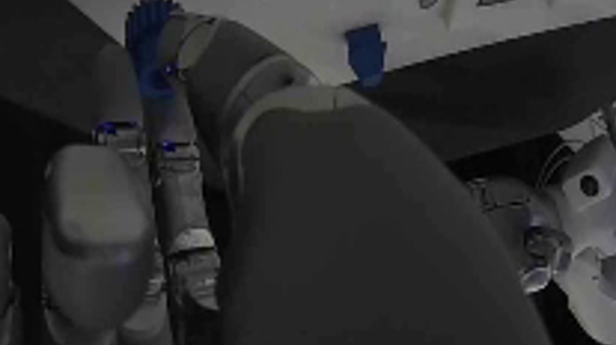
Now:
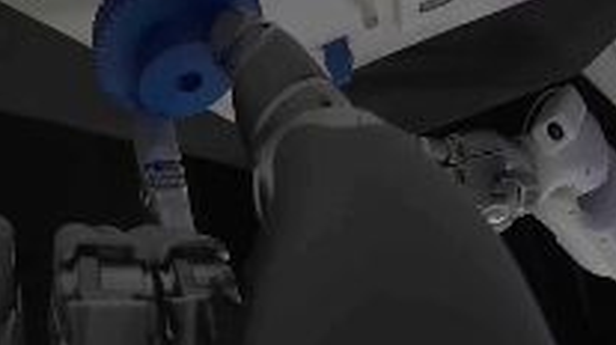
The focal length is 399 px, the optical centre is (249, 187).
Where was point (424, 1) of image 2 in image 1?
out of view
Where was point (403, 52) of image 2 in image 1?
[435, 62]
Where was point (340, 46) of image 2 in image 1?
[371, 35]
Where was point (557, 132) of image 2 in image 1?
[592, 187]
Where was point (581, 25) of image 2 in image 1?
[607, 68]
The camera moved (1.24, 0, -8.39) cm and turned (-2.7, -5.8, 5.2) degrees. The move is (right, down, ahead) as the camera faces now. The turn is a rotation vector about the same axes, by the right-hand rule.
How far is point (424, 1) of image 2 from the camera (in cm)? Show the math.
Match in image 1: out of view, so can't triangulate
Estimated depth ≈ 23.8 cm
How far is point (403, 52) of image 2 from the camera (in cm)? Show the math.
Match in image 1: (435, 62)
Lens distortion: too large to triangulate
Estimated depth ≈ 33.7 cm
